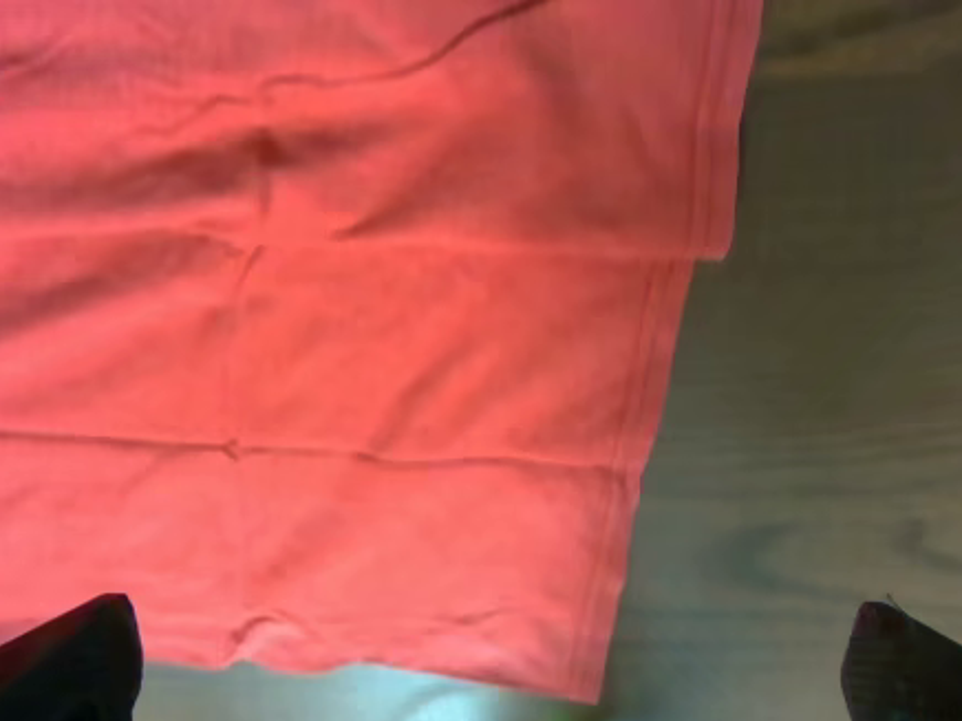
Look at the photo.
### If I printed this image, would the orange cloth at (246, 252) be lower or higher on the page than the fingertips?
higher

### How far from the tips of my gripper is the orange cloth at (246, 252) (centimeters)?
19.2 cm

